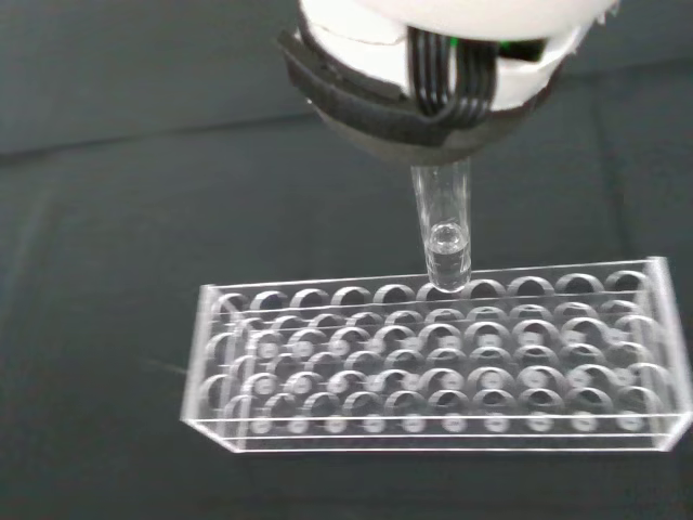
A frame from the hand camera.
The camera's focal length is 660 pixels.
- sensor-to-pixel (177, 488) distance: 16 inches
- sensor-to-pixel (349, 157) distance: 20 inches
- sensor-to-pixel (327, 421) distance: 16 inches
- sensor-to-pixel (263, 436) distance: 16 inches
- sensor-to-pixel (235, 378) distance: 17 inches
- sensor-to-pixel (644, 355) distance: 15 inches
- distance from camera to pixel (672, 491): 14 inches
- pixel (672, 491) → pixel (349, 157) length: 12 inches
